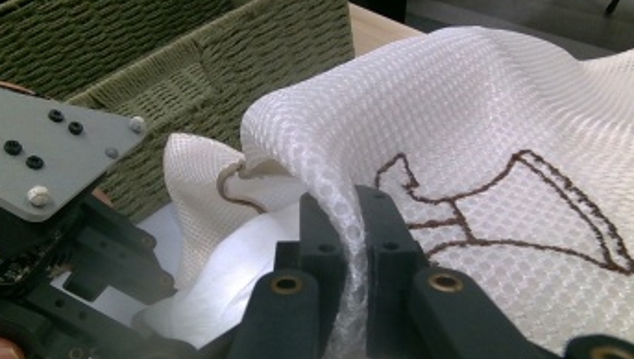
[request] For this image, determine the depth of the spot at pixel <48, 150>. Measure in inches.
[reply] It's roughly 5.5 in from the lens.
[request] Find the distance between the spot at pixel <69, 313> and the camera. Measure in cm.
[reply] Roughly 15.8 cm.
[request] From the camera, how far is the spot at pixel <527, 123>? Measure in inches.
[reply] About 8.3 in from the camera.
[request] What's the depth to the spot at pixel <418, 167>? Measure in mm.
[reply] 181 mm.
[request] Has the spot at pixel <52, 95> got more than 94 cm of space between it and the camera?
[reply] no
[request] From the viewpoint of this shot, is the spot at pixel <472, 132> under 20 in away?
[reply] yes
